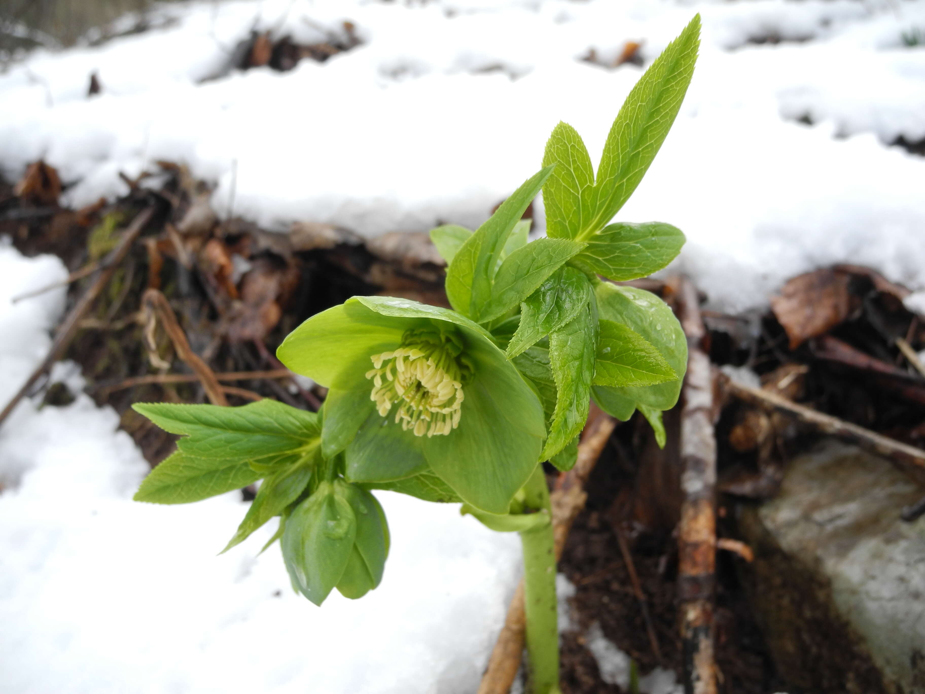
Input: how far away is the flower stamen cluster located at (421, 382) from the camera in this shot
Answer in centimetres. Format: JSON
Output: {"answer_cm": 12.5}
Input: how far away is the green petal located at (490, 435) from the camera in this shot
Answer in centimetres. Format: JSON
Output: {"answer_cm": 12.5}
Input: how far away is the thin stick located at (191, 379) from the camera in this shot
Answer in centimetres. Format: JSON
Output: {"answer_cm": 25.7}
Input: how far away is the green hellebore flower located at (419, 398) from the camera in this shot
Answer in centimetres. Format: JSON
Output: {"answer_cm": 12.6}
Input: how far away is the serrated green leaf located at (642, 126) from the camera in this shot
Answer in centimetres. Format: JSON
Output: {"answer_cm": 11.0}
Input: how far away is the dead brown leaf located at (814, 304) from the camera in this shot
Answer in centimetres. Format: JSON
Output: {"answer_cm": 23.7}
